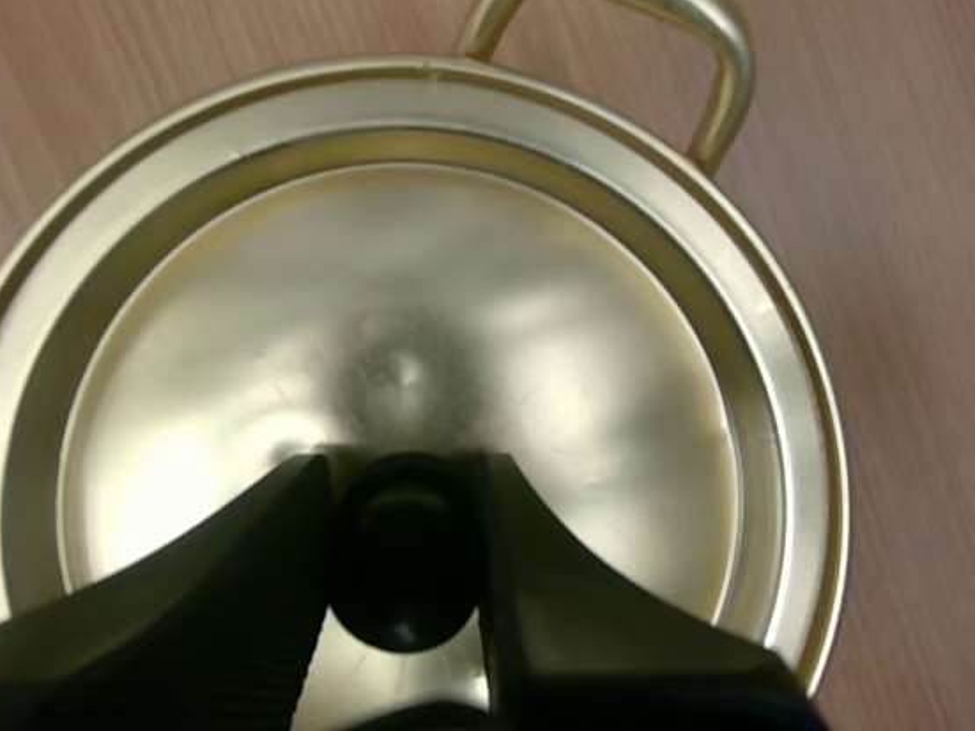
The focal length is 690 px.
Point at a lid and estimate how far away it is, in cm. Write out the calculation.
Position in the image: (384, 253)
Opposite edges: (1, 271), (805, 318)
Apparent size = √((805 − 1)² + (318 − 271)²) = 805 px
Physical size ≈ 14.5 cm
Distance = focal length × physical size ÷ apparent size = 690 × 14.5 ÷ 805 = 12.4 cm
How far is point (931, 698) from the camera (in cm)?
20.7
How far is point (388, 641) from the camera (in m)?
0.11
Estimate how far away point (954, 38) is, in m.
0.20
